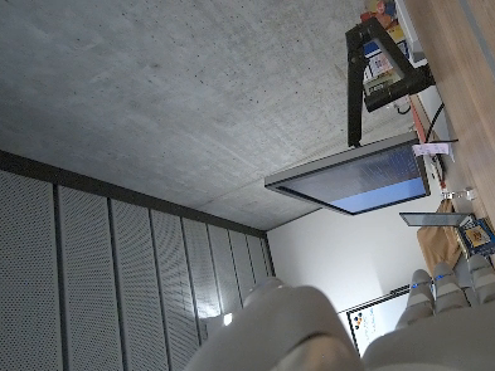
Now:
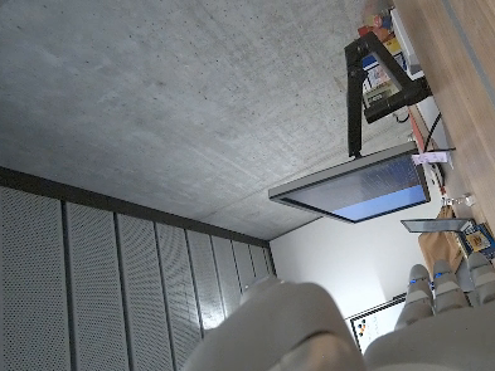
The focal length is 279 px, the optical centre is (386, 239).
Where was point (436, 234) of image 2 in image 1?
[435, 229]
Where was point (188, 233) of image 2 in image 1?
[184, 221]
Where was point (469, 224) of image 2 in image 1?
[468, 219]
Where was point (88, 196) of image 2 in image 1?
[82, 181]
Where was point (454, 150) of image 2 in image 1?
[456, 141]
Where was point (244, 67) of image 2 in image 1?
[243, 51]
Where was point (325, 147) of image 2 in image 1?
[324, 138]
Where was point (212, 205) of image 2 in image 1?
[208, 193]
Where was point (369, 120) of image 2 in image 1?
[370, 108]
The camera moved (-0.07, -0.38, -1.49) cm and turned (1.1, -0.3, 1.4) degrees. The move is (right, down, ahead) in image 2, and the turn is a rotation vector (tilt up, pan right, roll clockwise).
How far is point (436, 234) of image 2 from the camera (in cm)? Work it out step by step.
Match in image 1: (435, 229)
Lens distortion: small
Corrected for the turn = (435, 229) rotated by (-1.1, 0.3, -1.4) degrees = (436, 233)
Parallax in y = 233 - 234 = -1 px, too small to triangulate
Estimated depth ≈ 182.4 cm
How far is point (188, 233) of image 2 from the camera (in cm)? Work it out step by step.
Match in image 1: (184, 221)
Lens distortion: small
Corrected for the turn = (184, 221) rotated by (-1.1, 0.3, -1.4) degrees = (186, 231)
Parallax in x = 186 - 188 = -2 px, too small to triangulate
Estimated depth ≈ 181.0 cm
